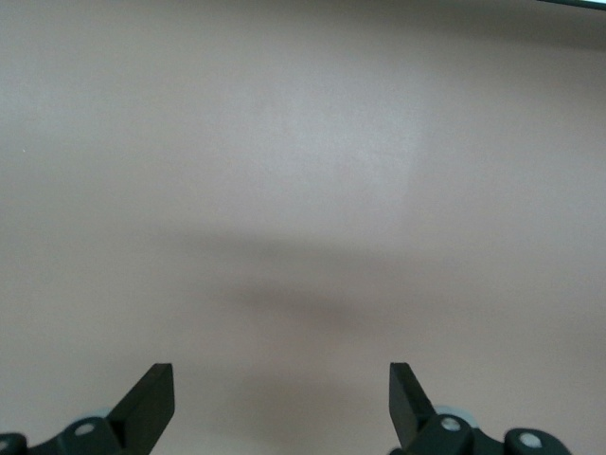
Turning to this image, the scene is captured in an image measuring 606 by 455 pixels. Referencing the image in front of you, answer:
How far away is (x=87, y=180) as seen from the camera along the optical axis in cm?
51.2

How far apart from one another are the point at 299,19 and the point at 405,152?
0.22m

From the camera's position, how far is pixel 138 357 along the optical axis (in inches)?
21.54

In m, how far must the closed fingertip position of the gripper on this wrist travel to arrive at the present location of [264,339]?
0.39

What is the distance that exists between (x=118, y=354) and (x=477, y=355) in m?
0.53

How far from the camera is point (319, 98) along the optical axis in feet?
1.60

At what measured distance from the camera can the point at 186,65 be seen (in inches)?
19.08

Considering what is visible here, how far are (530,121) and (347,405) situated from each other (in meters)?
0.47

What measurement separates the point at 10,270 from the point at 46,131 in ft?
0.70

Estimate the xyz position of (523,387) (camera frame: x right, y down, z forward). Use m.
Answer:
(0.317, 0.227, 0.531)

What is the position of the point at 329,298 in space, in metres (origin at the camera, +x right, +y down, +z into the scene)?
(0.033, 0.095, 0.525)

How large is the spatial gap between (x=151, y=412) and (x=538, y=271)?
0.53m

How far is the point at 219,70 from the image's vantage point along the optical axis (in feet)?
1.59

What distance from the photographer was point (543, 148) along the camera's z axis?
18.84 inches

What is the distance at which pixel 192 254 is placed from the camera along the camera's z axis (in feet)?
1.71

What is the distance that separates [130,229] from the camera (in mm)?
521

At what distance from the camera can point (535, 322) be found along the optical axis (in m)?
0.52

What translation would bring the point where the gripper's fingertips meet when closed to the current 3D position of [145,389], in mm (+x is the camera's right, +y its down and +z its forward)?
(-46, -7, -37)

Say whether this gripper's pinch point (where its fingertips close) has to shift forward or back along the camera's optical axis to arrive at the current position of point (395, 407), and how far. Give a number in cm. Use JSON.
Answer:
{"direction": "back", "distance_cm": 2.6}

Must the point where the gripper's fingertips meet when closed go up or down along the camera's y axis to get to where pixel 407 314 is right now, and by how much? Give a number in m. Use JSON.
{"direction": "down", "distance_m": 0.056}

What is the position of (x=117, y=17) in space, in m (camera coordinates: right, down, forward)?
(-0.245, -0.279, 0.474)

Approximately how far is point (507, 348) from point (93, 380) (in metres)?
0.62
